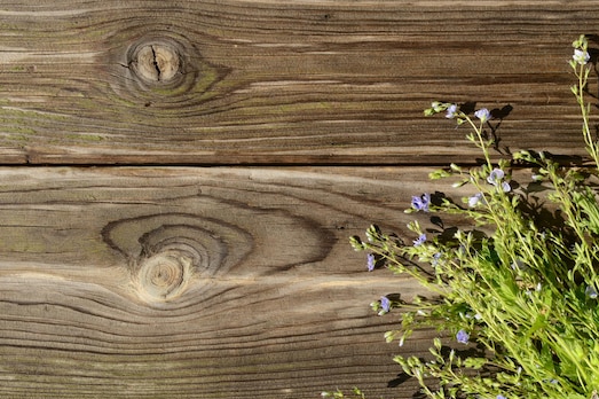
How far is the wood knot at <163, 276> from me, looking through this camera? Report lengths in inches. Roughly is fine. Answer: Approximately 21 inches
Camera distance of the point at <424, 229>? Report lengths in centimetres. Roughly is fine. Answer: Approximately 54 centimetres
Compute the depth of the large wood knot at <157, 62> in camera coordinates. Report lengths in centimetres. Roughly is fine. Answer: Approximately 54 centimetres
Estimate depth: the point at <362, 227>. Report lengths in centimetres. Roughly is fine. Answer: Approximately 54 centimetres
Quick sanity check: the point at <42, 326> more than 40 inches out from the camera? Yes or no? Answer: No
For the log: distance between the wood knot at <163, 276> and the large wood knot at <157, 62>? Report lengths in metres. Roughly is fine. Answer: Approximately 0.11 metres
